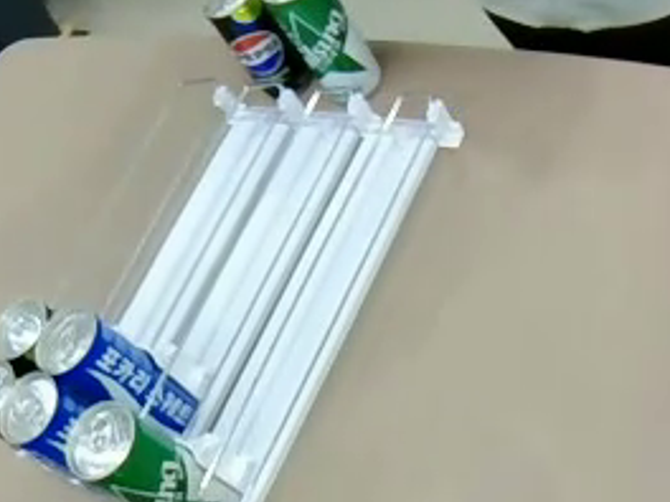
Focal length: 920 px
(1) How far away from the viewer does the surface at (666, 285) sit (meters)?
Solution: 0.592 meters.
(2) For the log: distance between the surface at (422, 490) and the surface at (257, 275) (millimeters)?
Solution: 239 millimeters.
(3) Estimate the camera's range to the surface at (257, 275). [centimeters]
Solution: 74.2 centimeters.
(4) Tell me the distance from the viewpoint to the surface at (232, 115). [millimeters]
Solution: 856 millimeters.
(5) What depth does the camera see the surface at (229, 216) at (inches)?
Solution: 31.1 inches.
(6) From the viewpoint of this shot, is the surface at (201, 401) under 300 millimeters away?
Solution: Nope.
